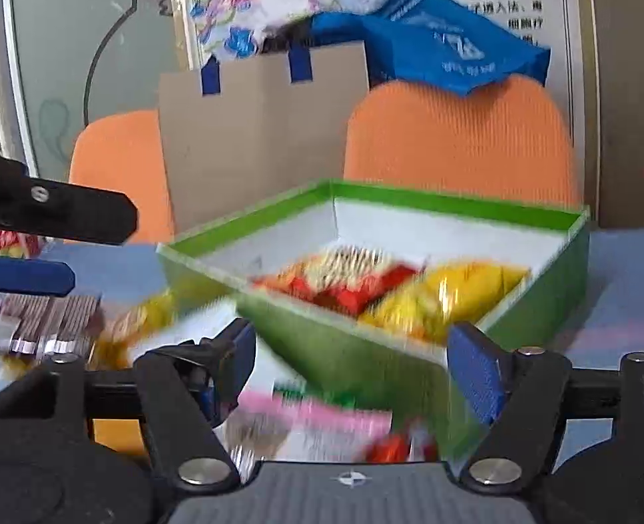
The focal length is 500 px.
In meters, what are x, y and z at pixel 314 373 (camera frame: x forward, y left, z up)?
(0.274, 0.005, -0.063)

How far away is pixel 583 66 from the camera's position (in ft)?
2.802

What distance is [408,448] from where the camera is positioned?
18.9 cm

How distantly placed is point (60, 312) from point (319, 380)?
0.177m

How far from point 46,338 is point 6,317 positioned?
4.0cm

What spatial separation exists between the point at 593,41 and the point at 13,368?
3.467 ft

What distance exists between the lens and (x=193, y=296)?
13.96 inches

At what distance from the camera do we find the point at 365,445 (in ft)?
0.637

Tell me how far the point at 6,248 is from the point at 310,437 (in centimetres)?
51.9

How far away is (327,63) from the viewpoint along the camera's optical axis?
2.626 ft

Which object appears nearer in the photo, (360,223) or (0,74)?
(360,223)

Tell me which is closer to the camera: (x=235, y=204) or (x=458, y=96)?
(x=458, y=96)

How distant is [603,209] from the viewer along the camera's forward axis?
0.967 meters

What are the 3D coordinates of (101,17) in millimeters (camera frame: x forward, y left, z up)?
(1143, 618, 645)

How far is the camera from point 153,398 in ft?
0.256

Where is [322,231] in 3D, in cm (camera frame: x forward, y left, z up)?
(50.8, 0.0, 3.2)

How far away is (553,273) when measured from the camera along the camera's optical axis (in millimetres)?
275

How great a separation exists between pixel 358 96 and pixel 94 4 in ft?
2.871

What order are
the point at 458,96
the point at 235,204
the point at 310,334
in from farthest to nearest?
the point at 235,204
the point at 458,96
the point at 310,334

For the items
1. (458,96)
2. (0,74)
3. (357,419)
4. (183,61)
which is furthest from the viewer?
(0,74)

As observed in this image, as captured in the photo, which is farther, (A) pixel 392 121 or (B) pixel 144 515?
(A) pixel 392 121

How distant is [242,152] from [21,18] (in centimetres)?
103.3

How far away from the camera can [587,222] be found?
12.45 inches
